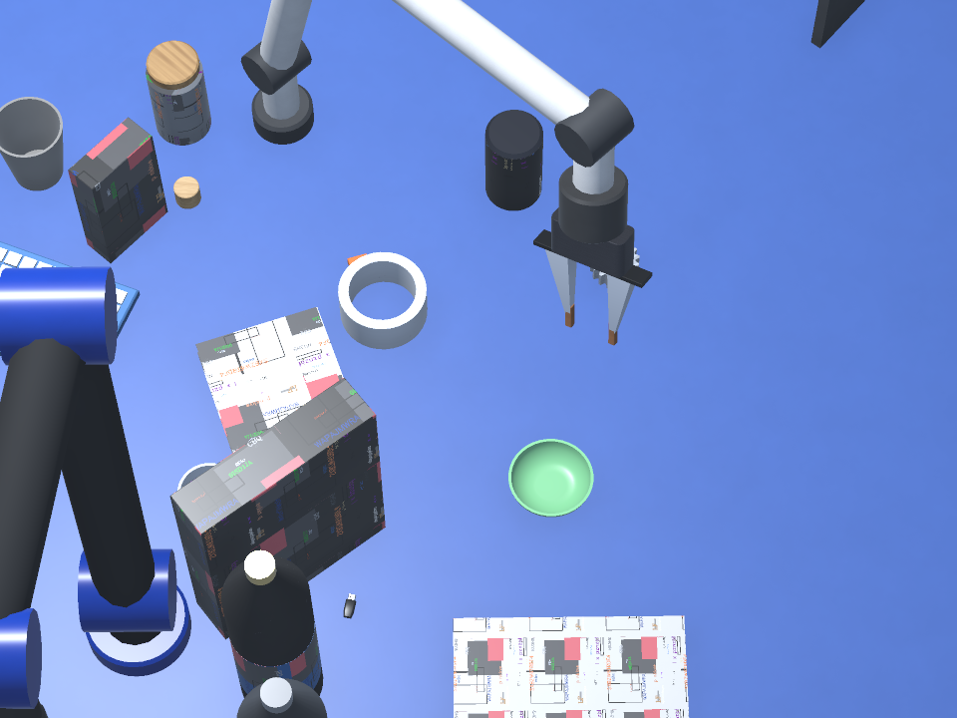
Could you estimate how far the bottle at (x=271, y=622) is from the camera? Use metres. 2.62
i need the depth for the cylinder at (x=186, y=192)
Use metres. 3.11
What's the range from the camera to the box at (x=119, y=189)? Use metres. 3.00
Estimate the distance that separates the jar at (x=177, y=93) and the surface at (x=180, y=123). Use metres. 0.06
